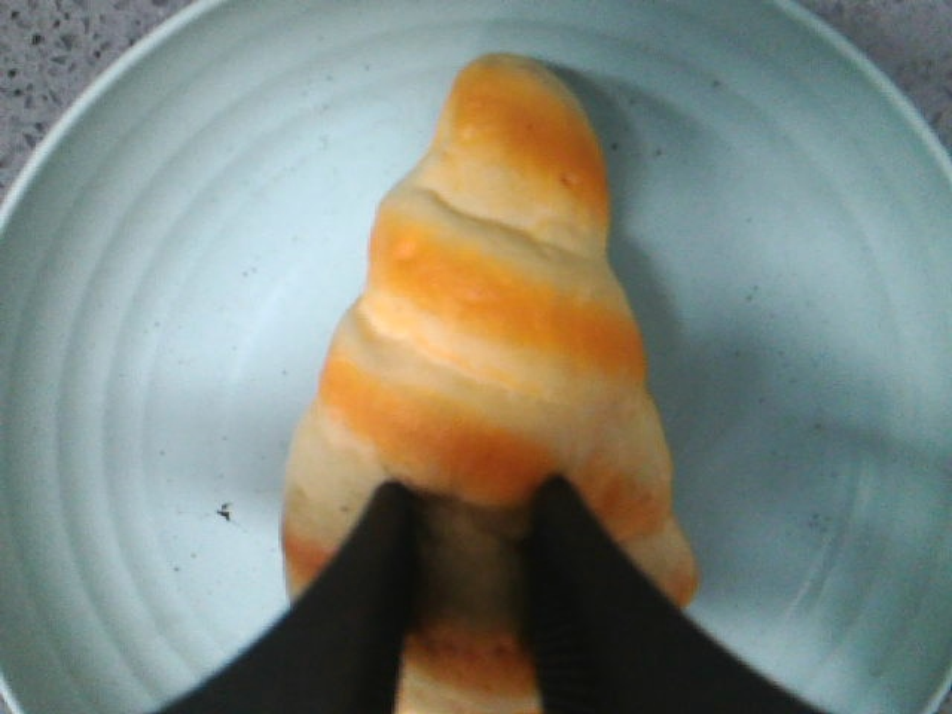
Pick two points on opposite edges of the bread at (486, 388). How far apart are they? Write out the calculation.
Real size ≈ 6.1 cm
Opposite edges: (297, 431), (643, 353)
Size in the image = √((643 - 297)² + (431 - 353)²) = 355 px
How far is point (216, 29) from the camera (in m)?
0.13
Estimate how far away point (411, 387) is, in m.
0.11
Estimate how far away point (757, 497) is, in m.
0.16
